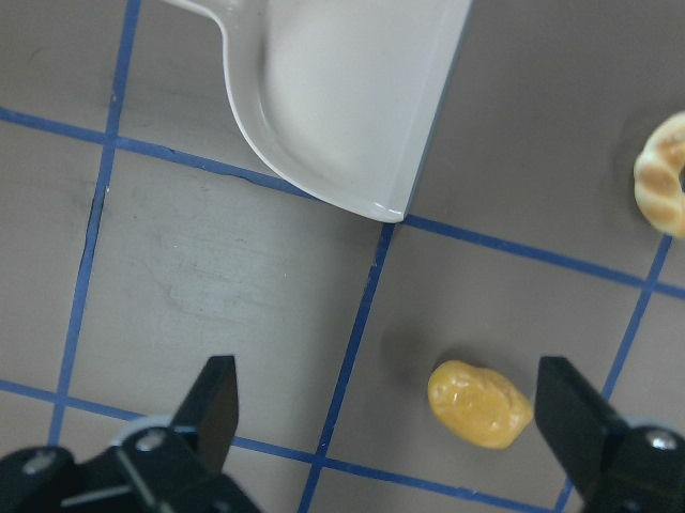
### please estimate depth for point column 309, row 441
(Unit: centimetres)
Approximately 44.1 centimetres.

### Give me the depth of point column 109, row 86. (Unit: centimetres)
Approximately 40.2 centimetres.

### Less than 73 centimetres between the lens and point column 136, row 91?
Yes.

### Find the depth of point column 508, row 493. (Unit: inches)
Approximately 17.8 inches.

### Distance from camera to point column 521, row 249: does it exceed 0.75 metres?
No.

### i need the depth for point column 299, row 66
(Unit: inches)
Approximately 16.2 inches.

